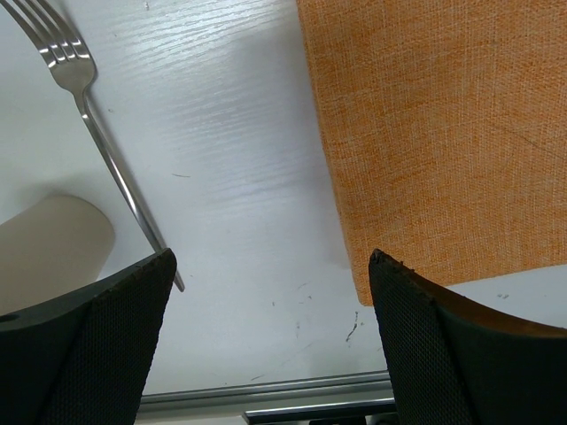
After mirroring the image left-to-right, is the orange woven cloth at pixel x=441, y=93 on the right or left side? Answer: left
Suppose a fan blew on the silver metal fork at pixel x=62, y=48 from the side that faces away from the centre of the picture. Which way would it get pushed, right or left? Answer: right
